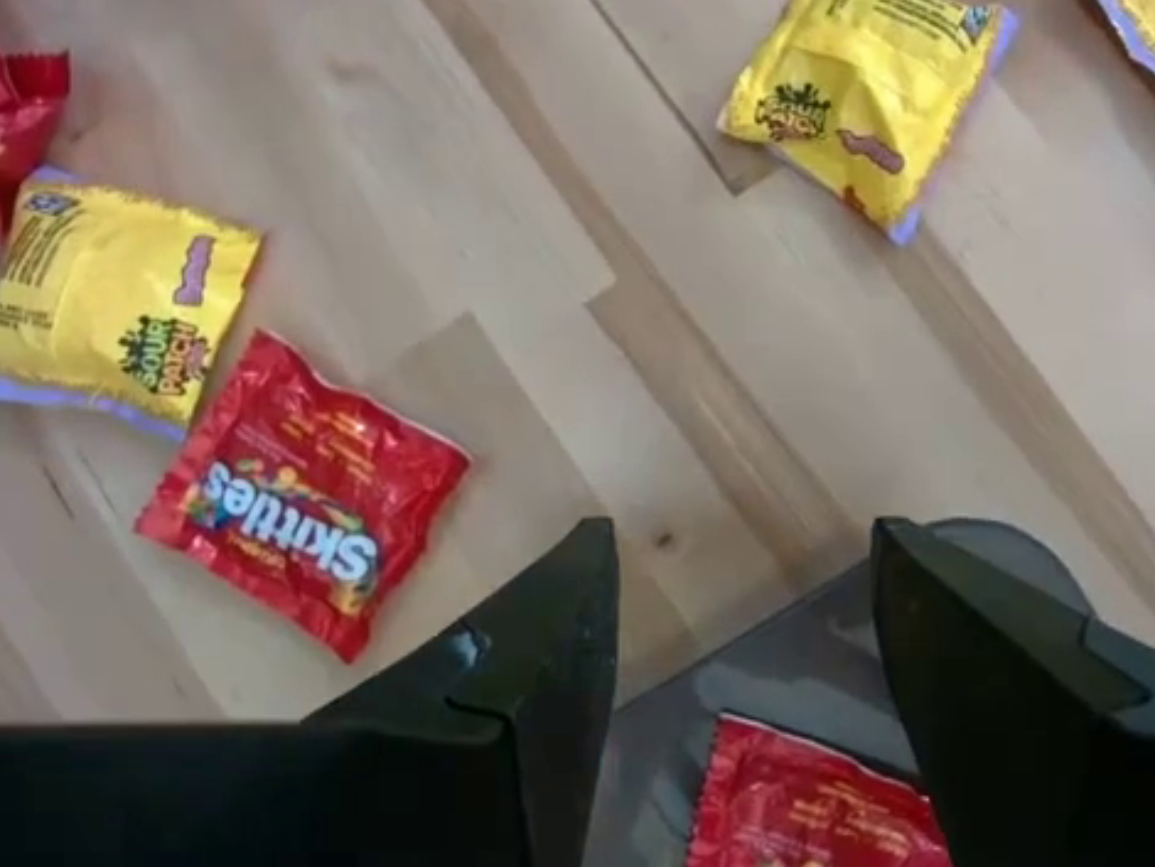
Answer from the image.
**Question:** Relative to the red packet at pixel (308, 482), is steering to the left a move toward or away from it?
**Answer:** toward

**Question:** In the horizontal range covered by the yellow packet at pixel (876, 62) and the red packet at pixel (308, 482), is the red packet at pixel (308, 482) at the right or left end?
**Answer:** left

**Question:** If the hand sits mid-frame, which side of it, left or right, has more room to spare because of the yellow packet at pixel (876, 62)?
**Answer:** left

